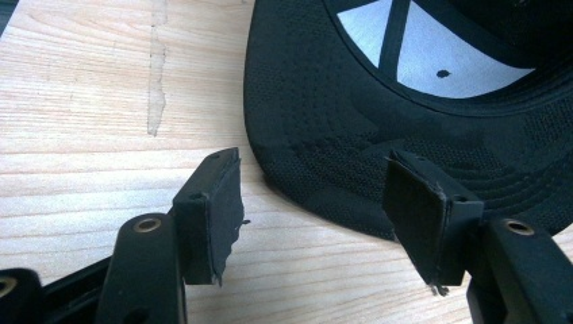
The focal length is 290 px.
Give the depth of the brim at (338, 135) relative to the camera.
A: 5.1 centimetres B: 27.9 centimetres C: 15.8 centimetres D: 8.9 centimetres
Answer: C
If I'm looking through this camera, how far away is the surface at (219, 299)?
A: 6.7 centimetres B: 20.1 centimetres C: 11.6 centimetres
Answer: C
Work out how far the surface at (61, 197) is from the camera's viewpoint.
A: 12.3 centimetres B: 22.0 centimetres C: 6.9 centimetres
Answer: A
